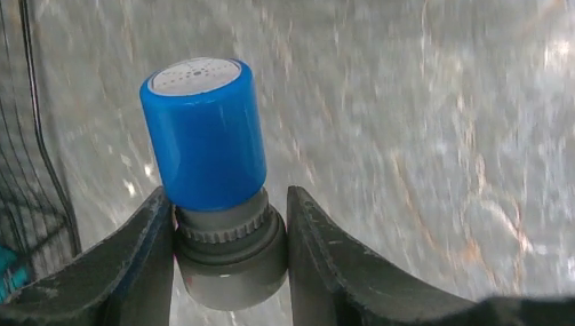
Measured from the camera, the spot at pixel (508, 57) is 22 cm away.
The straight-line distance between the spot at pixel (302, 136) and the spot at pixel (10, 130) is 22 cm.
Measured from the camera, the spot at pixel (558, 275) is 27 cm away.
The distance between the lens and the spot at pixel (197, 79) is 12 cm.
